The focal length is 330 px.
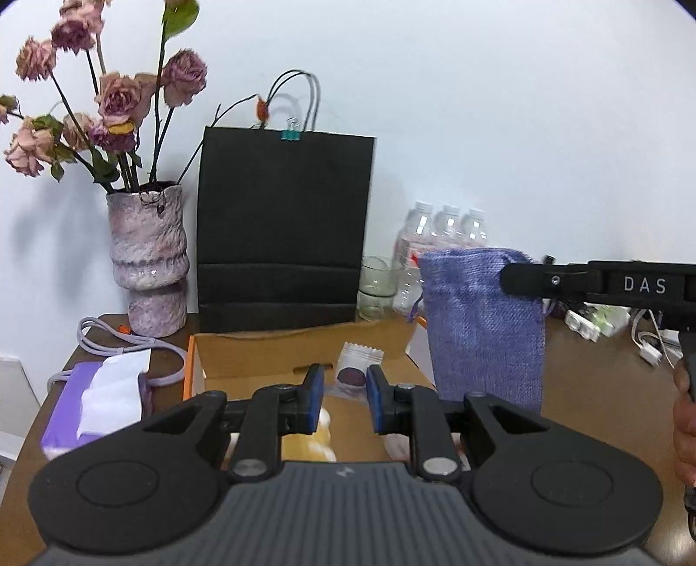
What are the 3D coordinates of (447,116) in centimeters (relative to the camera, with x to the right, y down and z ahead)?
(20.0, -34.6, 55.0)

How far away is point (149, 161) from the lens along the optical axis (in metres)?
0.454

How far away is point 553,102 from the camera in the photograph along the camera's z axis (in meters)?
0.579

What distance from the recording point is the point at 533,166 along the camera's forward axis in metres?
0.639

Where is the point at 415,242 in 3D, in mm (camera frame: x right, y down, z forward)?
(130, -94, 591)

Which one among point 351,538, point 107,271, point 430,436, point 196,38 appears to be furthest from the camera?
point 107,271

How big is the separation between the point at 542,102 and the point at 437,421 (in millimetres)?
826

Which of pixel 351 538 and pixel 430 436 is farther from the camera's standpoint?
pixel 430 436

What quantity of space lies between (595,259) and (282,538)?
1.152m

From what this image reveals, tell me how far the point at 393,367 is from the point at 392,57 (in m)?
0.544

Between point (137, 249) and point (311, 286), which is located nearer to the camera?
point (137, 249)

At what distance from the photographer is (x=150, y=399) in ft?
1.070

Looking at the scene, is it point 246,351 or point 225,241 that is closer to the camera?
point 246,351

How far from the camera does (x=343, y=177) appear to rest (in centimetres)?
44.8

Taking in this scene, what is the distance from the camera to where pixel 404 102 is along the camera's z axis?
52.2 centimetres

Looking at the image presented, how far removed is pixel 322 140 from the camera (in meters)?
0.430

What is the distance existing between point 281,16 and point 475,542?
2.116ft

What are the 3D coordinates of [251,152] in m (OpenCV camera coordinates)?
(-0.134, -0.199, 0.416)

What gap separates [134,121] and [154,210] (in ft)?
0.461

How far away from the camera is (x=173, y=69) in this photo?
0.883 feet

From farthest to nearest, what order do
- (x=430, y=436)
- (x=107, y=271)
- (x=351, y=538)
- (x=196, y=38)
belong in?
1. (x=107, y=271)
2. (x=196, y=38)
3. (x=430, y=436)
4. (x=351, y=538)

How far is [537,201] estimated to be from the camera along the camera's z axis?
26.79 inches

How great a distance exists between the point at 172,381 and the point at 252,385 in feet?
0.369
